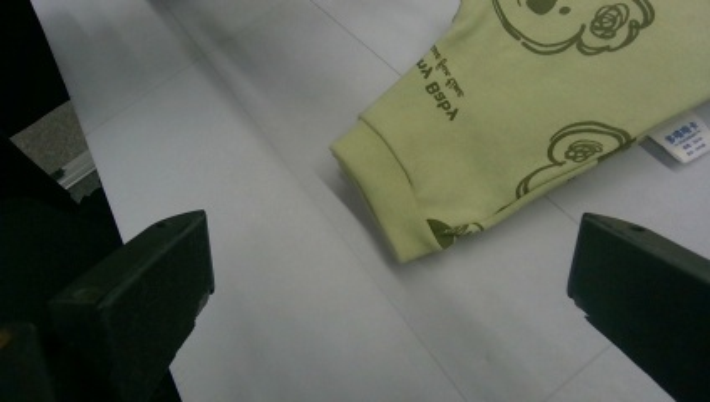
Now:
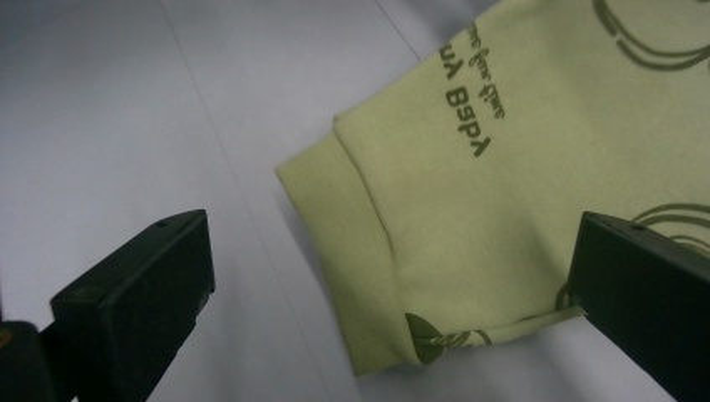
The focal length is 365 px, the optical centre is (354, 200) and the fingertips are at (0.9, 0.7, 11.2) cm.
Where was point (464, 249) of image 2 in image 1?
[455, 176]
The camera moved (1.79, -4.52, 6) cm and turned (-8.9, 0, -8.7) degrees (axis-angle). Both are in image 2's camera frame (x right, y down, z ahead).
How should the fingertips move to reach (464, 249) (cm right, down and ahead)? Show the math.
Same point in image 1: (455, 176)
Lens distortion: small
Corrected for the turn = (455, 176) rotated by (8.9, 0, 8.7) degrees = (464, 134)
Disparity in y = 134 - 249 = -115 px
Pixels from centre = 134 - 200 = -66 px
Depth = (focal length * move down - pixels from centre * move ahead) / disparity = (365 * (-4.52) - (-66) * 6) / (-115) = (-1649.8 - (-396)) / (-115) = -1253.8 / (-115) = 10.9 cm
Right of the camera = (x - centre x) * depth / focal length = (464 - 354) * 10.9 / 365 = 3.3 cm
Down from the camera = (y - centre y) * depth / focal length = (249 - 200) * 10.9 / 365 = 1.5 cm
Offset = (right, down, depth) - fingertips = (3.3, 1.5, 10.9) - (0.9, 0.7, 11.2) = (2.4, 0.8, -0.3) cm
If I closed now, would that point be between the fingertips? maybe
